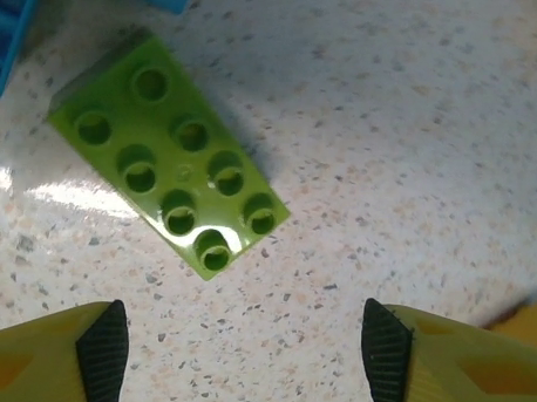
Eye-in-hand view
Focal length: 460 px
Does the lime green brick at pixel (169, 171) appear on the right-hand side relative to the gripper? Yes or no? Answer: No
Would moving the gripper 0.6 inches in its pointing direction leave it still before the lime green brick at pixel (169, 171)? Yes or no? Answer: Yes
